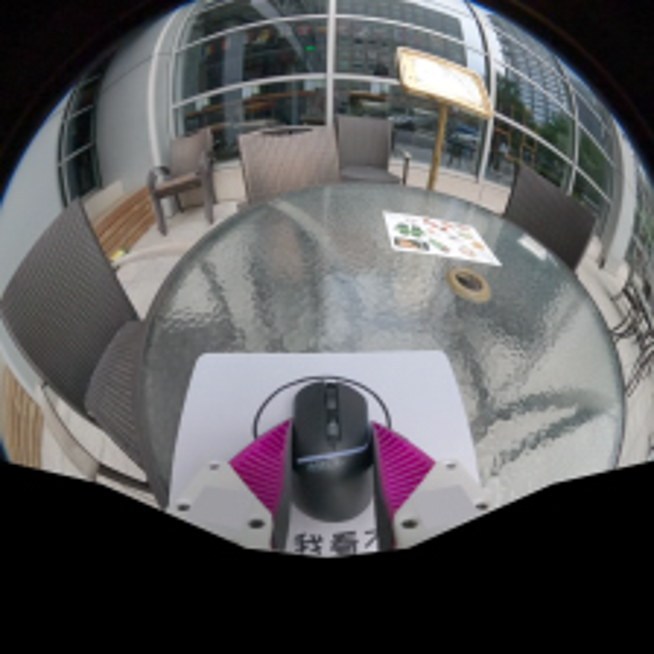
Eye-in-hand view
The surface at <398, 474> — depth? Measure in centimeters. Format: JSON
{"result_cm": 9.8}
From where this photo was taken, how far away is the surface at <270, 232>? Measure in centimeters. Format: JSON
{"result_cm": 42.7}
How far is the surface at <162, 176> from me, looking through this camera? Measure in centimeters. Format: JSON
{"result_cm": 191.9}
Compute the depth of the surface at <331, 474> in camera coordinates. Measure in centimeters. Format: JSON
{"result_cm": 13.9}
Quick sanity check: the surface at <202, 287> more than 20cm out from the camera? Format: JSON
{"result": true}
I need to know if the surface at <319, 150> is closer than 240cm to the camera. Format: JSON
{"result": true}
